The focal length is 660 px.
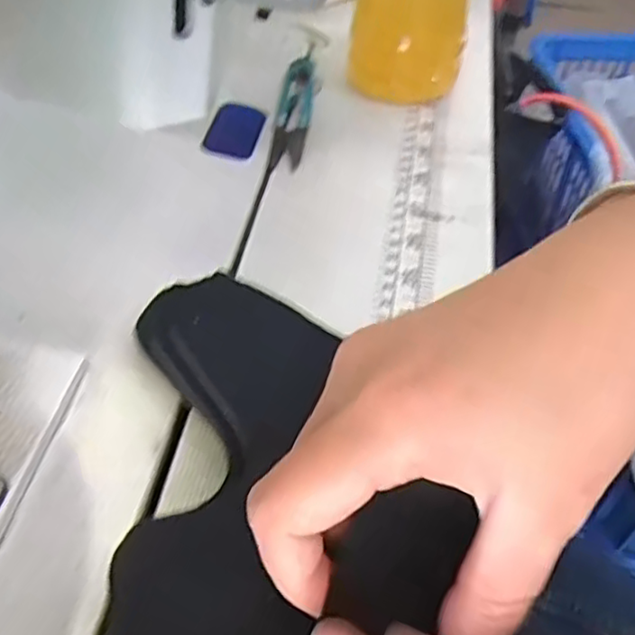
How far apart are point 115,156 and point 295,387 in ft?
0.597

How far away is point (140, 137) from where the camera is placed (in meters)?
0.353

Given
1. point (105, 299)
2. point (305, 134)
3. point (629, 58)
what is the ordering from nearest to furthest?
point (105, 299) → point (305, 134) → point (629, 58)

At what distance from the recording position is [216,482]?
225mm

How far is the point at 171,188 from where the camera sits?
0.342 m

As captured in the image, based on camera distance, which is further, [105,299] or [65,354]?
[105,299]

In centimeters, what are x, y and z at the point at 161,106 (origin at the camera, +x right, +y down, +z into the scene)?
(-8.3, -11.2, 35.3)

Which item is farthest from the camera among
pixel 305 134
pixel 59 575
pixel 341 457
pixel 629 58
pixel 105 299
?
pixel 629 58

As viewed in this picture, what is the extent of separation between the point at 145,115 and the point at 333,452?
0.853 feet

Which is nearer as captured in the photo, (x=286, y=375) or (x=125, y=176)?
(x=286, y=375)

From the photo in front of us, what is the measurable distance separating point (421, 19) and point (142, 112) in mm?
162

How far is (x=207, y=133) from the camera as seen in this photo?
36.6cm

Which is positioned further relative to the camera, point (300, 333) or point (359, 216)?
point (359, 216)

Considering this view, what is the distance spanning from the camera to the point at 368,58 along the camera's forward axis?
38.8 cm

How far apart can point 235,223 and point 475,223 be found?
0.119 meters

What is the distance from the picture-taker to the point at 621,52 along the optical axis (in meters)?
0.908

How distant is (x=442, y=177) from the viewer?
356 mm

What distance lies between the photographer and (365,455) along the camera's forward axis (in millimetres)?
151

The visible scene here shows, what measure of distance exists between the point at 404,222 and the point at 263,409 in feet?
0.467

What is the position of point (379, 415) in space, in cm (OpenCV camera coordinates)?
(1.4, 2.2, 14.9)

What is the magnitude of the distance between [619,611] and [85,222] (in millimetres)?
348

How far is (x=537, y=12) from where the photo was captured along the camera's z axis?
236.7 centimetres

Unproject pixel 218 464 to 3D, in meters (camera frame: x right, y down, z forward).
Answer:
(-0.034, 0.051, 0.228)
